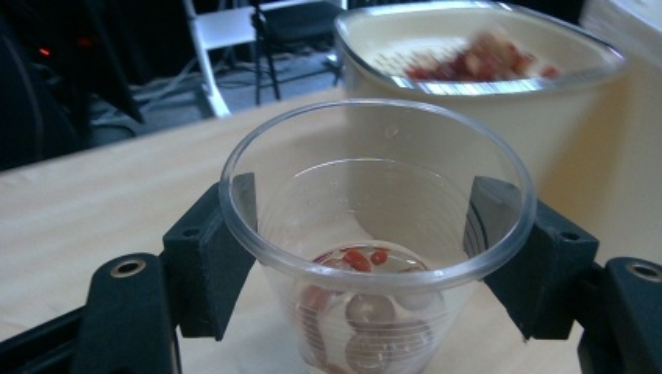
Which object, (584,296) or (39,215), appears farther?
(39,215)

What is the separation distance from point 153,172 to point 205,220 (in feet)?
0.932

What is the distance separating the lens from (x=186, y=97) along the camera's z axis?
6.033 feet

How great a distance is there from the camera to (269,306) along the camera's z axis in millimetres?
214

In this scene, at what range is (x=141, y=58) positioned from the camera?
71.83 inches

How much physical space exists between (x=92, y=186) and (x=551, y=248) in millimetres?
358

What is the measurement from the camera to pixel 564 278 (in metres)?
0.071

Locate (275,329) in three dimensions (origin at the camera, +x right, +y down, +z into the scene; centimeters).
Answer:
(-3.2, 8.6, 20.3)

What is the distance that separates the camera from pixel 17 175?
1.073ft

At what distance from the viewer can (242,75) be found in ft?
6.528

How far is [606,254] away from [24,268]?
0.415 m

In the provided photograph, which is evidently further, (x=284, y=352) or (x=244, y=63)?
(x=244, y=63)

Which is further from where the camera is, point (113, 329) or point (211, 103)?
point (211, 103)

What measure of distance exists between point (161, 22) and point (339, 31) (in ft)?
6.371

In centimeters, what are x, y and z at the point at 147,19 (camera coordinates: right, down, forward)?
(-94.5, -86.9, 173.9)

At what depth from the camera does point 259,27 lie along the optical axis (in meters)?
1.210

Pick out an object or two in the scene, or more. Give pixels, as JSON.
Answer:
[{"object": "cream round bowl", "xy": [469, 102]}, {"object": "clear plastic cup", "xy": [373, 234]}]

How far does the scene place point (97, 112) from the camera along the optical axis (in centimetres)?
167.8
